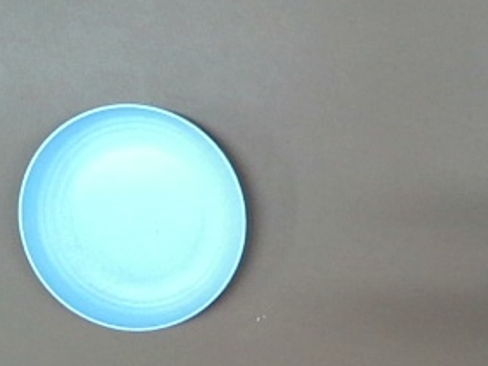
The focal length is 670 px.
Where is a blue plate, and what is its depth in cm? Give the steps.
Position in the image: (131, 204)
Opposite edges: (19, 218), (245, 218)
Apparent size = 245 − 19 = 226 px
Physical size ≈ 19.7 cm
Depth = focal length × physical size / apparent size = 670 × 19.7 / 226 = 58.4 cm
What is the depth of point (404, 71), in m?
0.582
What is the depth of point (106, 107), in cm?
56.4
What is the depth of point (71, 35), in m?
0.577
